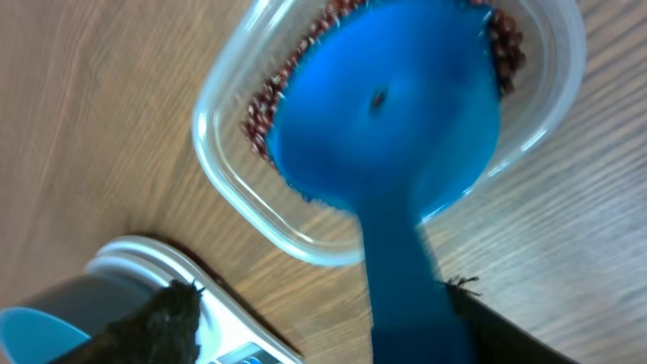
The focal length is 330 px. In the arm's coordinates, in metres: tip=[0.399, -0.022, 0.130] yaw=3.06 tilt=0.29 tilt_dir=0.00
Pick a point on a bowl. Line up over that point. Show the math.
Bowl: at (313, 231)
Going straight down, the gripper lands at: (382, 146)
Error right in the image ≈ -0.048 m
Error up in the image ≈ -0.076 m
Image right, in the arm's axes = (cos(yaw), sin(yaw)) = (cos(3.06), sin(3.06)) = (-0.997, 0.082)
Image up, in the arm's axes = (-sin(yaw), cos(yaw)) = (-0.082, -0.997)
Move = error right × image right + error up × image up = -0.048 × (-0.997, 0.082) + (-0.076) × (-0.082, -0.997) = (0.054, 0.072) m
Target = tip + move = (0.399, -0.022) + (0.054, 0.072) = (0.453, 0.050) m
Distance to move = √(0.054² + 0.072²) = 0.090 m
Lined up before moving (within 0.02 m)? 0.090 ≥ 0.02, so no
